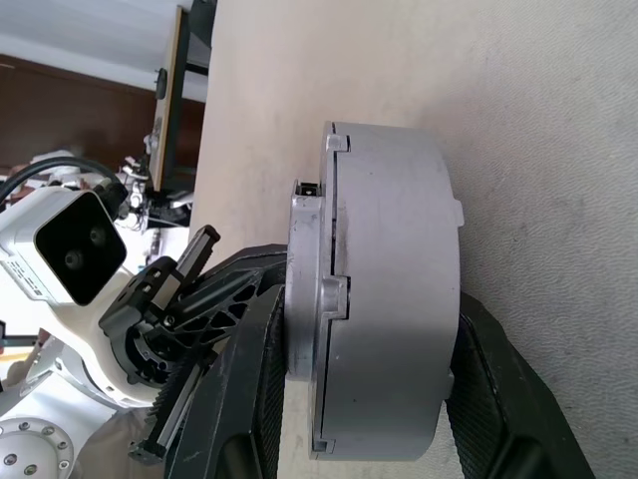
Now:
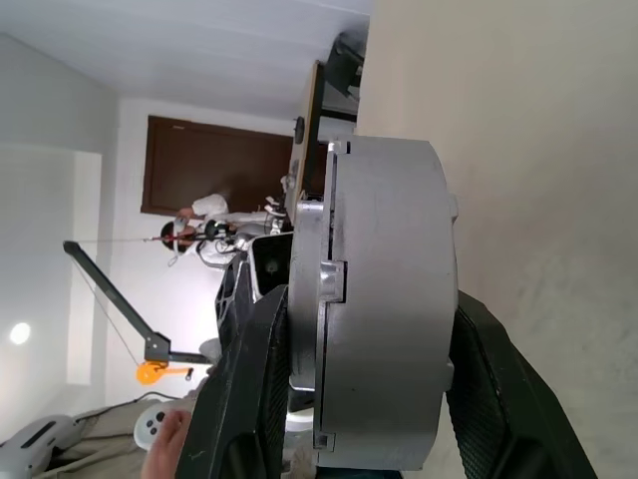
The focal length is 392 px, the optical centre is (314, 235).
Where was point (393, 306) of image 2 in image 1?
moved
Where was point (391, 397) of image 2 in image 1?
on the gripper
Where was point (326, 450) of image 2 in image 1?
on the gripper
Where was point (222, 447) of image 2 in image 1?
on the gripper
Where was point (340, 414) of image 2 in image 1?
on the gripper
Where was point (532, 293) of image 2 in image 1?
hidden
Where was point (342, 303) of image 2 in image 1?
moved
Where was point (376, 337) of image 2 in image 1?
moved
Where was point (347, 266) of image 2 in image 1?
moved
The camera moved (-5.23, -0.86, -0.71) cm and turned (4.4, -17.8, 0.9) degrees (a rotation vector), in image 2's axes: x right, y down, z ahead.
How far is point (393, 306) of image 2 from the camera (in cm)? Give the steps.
Match in image 1: it moved, so can't triangulate
Depth ≈ 7.2 cm
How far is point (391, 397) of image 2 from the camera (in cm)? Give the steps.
Match in image 1: it moves with the camera, so can't triangulate
Depth ≈ 7.5 cm
